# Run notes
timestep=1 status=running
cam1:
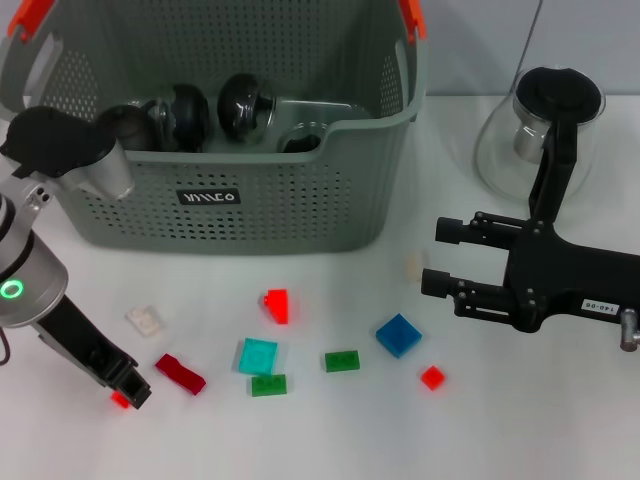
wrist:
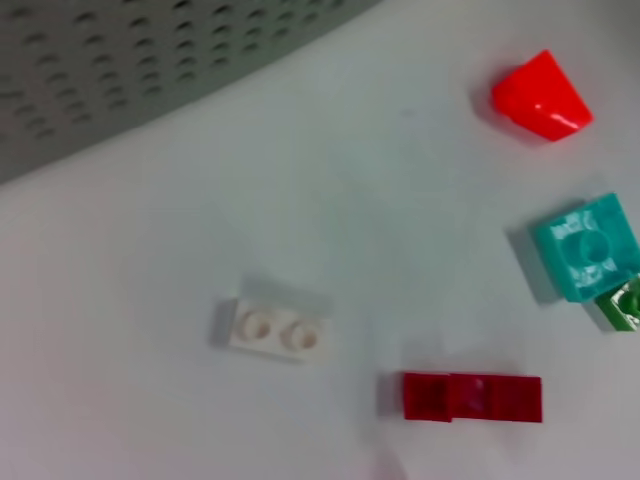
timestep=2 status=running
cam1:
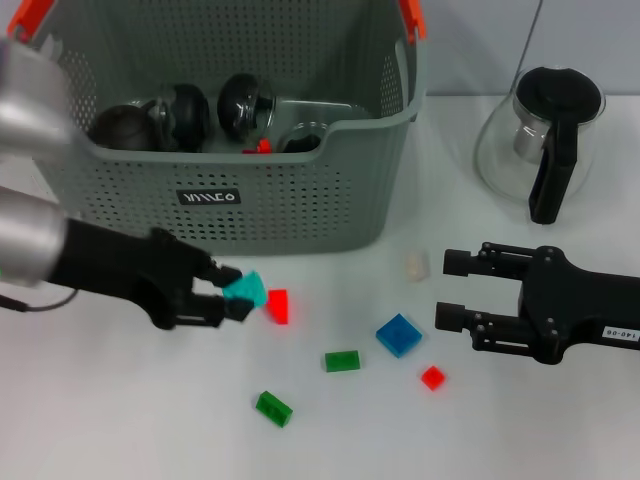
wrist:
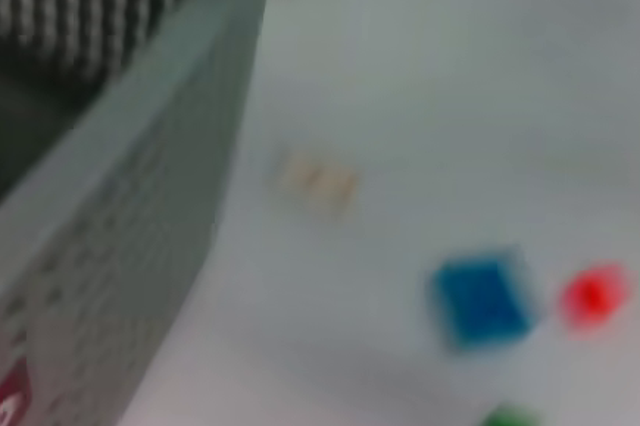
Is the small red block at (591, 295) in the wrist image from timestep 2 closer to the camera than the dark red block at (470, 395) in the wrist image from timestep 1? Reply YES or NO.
NO

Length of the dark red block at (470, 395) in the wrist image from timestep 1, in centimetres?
3.2

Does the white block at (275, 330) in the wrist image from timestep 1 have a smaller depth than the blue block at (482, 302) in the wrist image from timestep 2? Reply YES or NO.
YES

